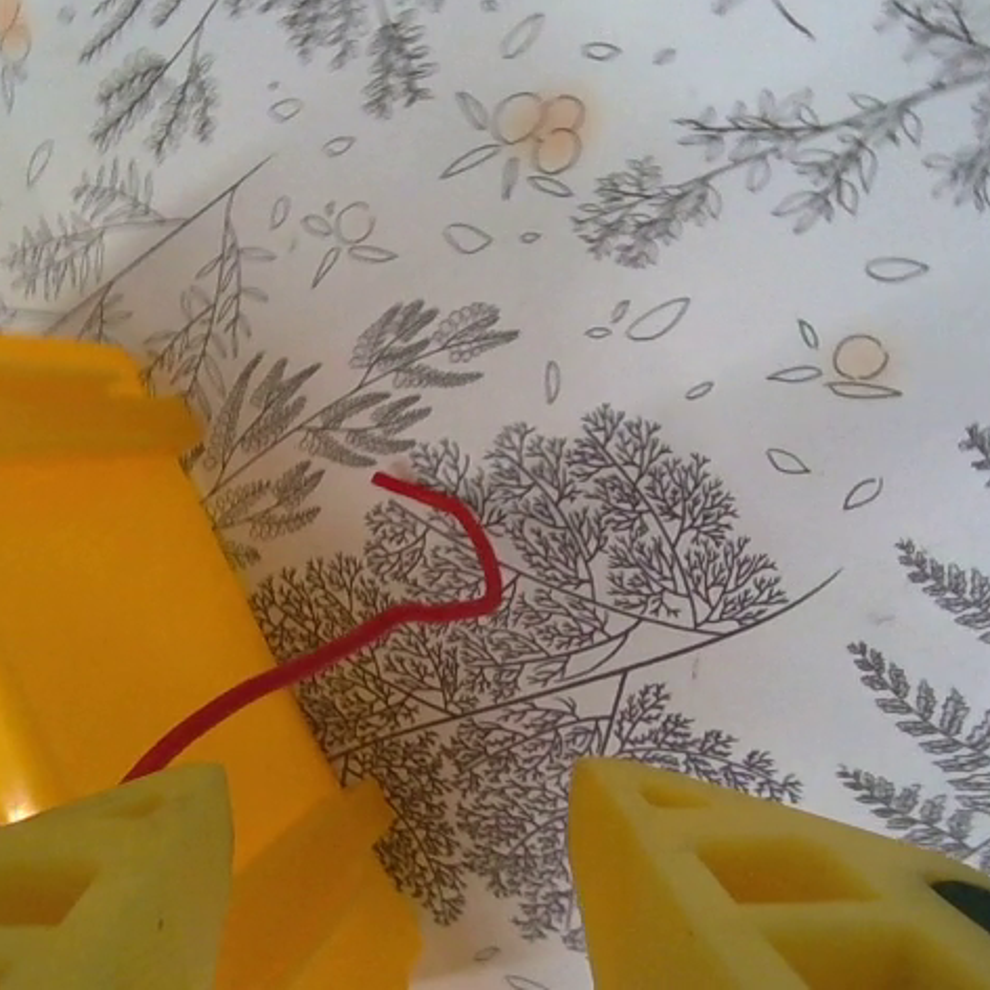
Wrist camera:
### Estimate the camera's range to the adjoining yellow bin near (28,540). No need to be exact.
13 cm

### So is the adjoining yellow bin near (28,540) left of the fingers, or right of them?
left

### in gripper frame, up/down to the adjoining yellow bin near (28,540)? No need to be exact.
1 cm up

